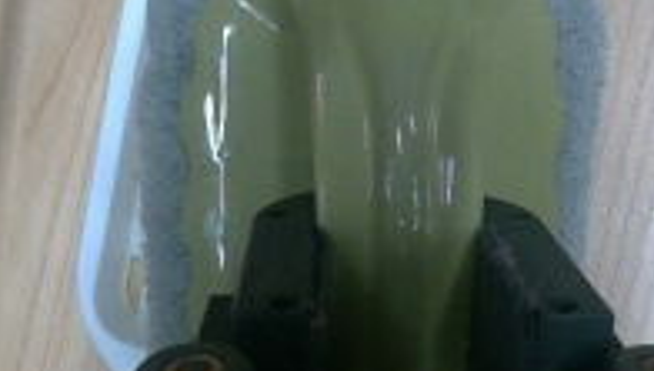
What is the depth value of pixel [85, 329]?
Somewhere near 21.3 centimetres.
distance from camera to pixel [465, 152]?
It's about 9.4 centimetres away.
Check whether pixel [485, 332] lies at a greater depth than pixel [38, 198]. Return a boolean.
False
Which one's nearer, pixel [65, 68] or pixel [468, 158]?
Looks like pixel [468, 158].
